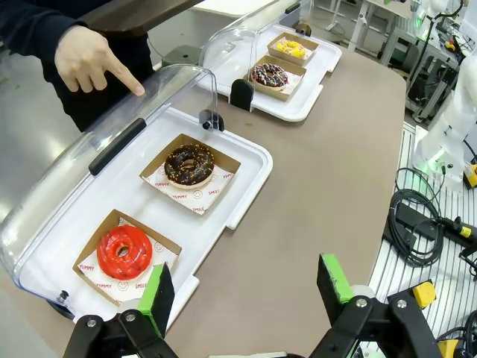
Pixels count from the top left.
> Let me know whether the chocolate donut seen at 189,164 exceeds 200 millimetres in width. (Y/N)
N.
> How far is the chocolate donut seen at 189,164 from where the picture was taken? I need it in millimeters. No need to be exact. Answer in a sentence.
Seen from the camera, the chocolate donut seen at 189,164 lies at a depth of 493 millimetres.
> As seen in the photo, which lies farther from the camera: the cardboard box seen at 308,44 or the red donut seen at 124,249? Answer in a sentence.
Of the two, the cardboard box seen at 308,44 and the red donut seen at 124,249, the farther is the cardboard box.
